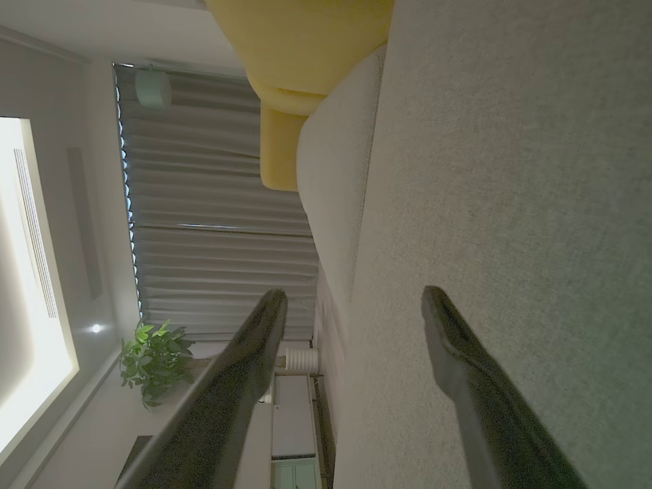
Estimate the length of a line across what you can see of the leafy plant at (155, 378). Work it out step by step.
Physical span ~ 77.6 cm
Edges: (155, 327), (155, 406)
Apparent span = 406 - 327 = 79 px
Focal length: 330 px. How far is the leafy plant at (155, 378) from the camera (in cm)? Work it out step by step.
Depth = focal length * physical span / apparent span = 330 * 77.6 / 79 = 324.2 cm
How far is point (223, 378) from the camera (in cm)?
7.3
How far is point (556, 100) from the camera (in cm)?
12.8
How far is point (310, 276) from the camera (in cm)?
415.9
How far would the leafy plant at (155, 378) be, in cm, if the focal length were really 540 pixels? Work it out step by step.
Depth = focal length * physical span / apparent span = 540 * 77.6 / 79 = 530.4 cm
